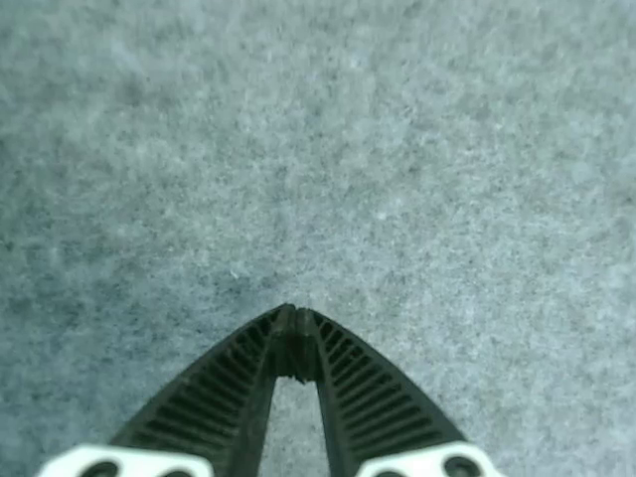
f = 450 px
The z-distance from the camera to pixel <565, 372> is 0.146 metres.
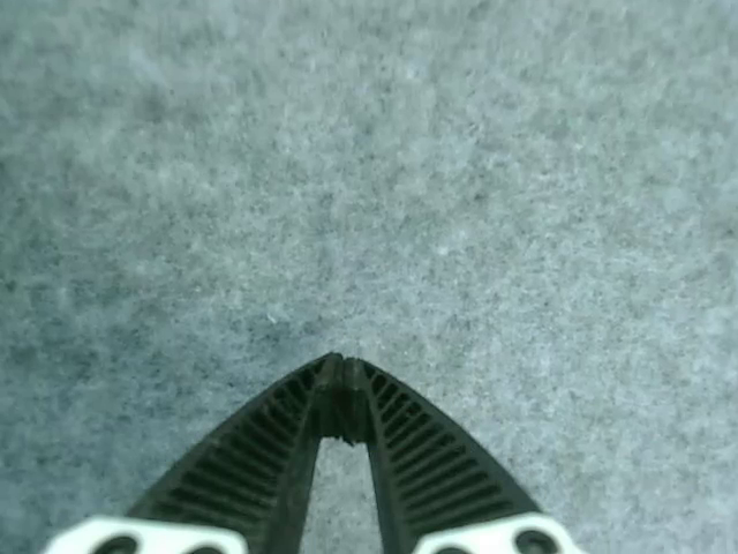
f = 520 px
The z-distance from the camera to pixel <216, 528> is 0.076 metres.
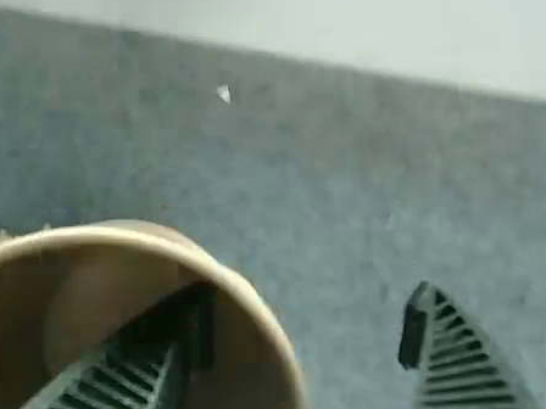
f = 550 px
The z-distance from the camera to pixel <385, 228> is 0.386 metres.
